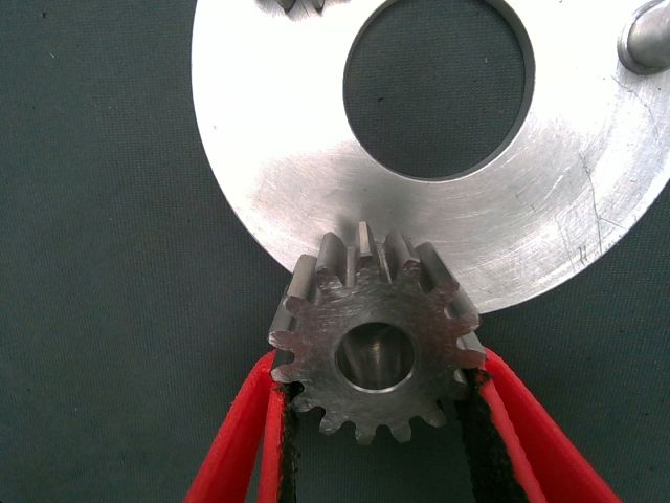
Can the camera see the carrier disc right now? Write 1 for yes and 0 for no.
1
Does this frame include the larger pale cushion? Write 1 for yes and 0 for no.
0
